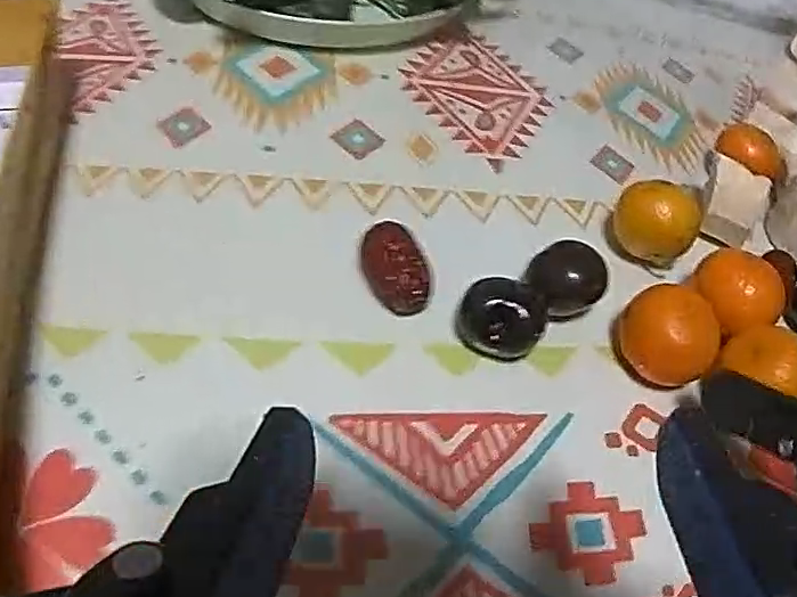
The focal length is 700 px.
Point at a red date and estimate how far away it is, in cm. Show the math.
Location: (397, 267)
Edges: (373, 224), (418, 314)
Size in the image = √((418 − 373)² + (314 − 224)²) = 101 px
True size ≈ 3.3 cm
Depth = focal length × true size ÷ size in the image = 700 × 3.3 ÷ 101 = 22.9 cm
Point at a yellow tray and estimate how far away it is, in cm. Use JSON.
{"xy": [9, 196], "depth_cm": 17.5}
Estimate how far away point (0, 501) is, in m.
0.15
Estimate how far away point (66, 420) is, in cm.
17.1
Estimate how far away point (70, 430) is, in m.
0.17
